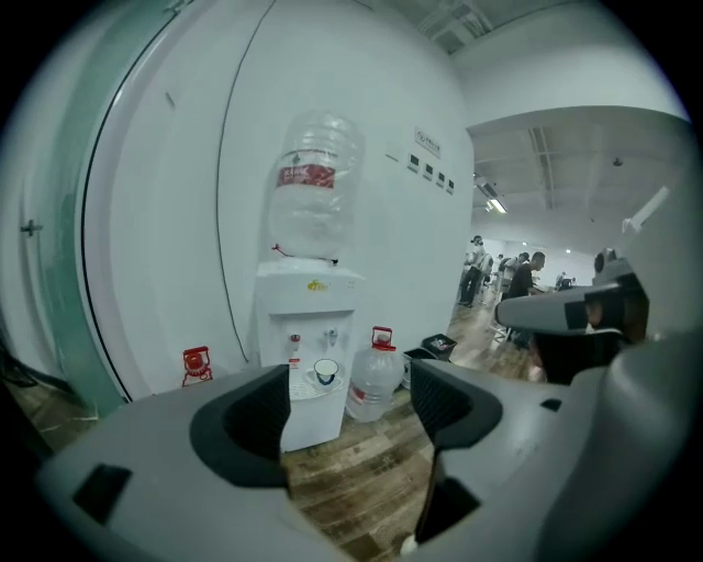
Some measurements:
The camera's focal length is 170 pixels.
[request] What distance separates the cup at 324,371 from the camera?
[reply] 47.6 centimetres.
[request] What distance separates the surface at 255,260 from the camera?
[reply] 55.4 centimetres.
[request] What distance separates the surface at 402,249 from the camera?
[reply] 88.6 centimetres.
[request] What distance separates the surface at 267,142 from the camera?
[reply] 45.4 centimetres.
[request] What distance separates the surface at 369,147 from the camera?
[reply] 65.0 centimetres.
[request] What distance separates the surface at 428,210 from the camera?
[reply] 91.9 centimetres.
